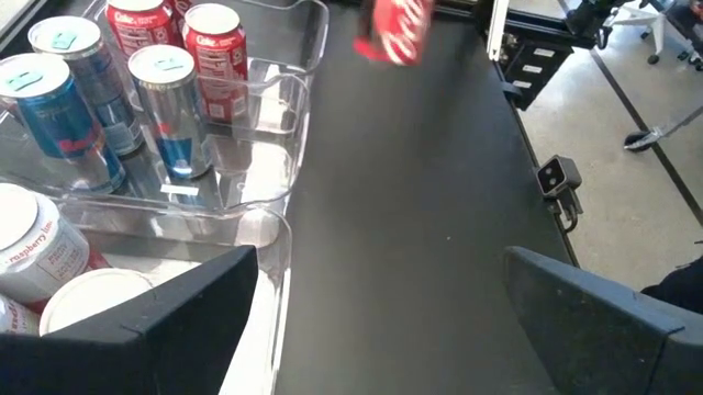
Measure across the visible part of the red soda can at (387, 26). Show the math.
Real size ~ 6.3 cm
Edge pixels: (359, 21), (426, 34)
Apparent size = sqrt((426 - 359)**2 + (34 - 21)**2) = 68 px
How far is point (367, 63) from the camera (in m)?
0.588
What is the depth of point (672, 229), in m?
1.692
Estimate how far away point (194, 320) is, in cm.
7.3
